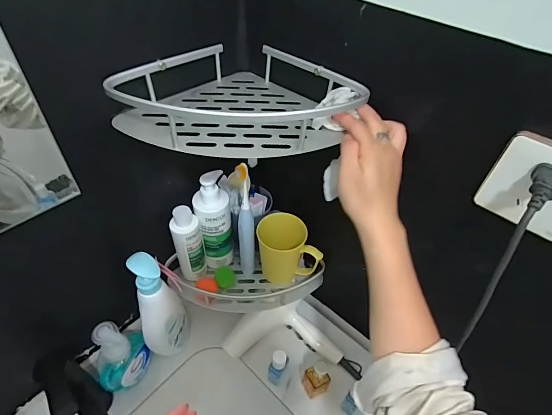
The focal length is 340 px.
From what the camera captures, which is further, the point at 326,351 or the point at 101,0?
the point at 326,351

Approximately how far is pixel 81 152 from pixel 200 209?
0.632ft

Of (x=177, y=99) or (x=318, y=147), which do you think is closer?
(x=318, y=147)

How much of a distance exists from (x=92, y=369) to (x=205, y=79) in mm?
507

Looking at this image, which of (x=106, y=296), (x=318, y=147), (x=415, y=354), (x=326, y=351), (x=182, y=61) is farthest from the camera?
(x=326, y=351)

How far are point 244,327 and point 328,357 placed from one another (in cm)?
16.5

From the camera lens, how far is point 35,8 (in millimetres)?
296

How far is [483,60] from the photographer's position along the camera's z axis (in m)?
0.357

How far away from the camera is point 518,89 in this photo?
32.7 cm

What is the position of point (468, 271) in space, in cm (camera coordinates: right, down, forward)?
(21.8, 7.3, 38.2)

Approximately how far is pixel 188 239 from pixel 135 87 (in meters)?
0.243

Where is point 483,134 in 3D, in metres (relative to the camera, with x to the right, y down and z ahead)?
(0.218, -0.077, 0.355)

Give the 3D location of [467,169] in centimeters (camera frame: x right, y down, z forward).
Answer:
(21.0, -4.2, 37.0)

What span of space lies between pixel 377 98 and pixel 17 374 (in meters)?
0.698

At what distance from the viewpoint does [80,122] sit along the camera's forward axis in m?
0.380

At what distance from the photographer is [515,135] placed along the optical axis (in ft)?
1.002

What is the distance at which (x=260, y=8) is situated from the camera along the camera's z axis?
0.445m

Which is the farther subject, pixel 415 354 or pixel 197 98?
pixel 197 98

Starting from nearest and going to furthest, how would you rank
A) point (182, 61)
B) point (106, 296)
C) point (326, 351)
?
point (182, 61) < point (106, 296) < point (326, 351)

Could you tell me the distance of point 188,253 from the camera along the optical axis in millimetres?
559

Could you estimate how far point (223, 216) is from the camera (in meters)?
0.552

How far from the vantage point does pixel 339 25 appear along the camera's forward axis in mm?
459

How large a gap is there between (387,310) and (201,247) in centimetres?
34.4
